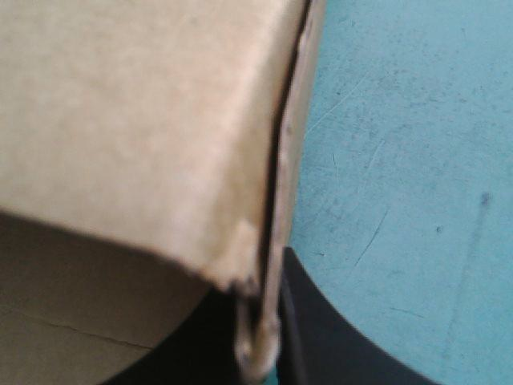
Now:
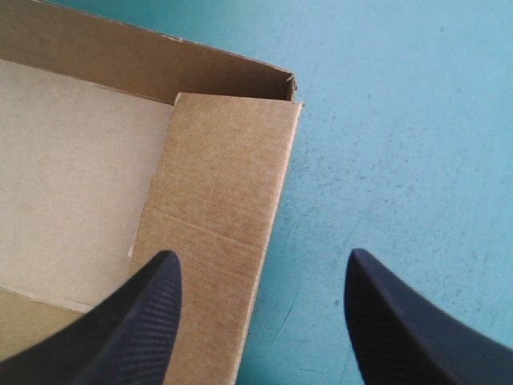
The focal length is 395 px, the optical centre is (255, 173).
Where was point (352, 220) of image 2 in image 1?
[453, 141]
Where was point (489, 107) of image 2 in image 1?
out of view
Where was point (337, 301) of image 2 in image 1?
[438, 228]
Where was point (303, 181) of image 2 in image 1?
[392, 99]
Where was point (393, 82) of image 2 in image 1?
[488, 19]
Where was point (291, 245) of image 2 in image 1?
[378, 161]
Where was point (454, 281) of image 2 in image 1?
out of view
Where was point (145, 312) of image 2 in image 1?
on the gripper
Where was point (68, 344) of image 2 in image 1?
on the gripper
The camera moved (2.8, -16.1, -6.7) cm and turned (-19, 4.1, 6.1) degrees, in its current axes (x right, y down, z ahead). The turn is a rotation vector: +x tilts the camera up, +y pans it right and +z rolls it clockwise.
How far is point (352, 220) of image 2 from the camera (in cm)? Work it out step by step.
In image 1: (453, 141)
Lens distortion: small
With the camera's turn undone = (453, 141) rotated by (19, -4.1, -6.1) degrees = (423, -18)
Shift in y = -18 − 220 = -238 px
Pixels from centre = -18 − 173 = -191 px
Depth = (focal length × move down − pixels from centre × move ahead) / shift = (395 × (-16.1) − (-191) × (-6.7)) / (-238) = (-6359.5 − 1279.7) / (-238) = -7639.2 / (-238) = 32.1 cm
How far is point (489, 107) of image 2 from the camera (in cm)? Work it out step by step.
In image 1: out of view, so can't triangulate
Estimated depth ≈ 33.4 cm
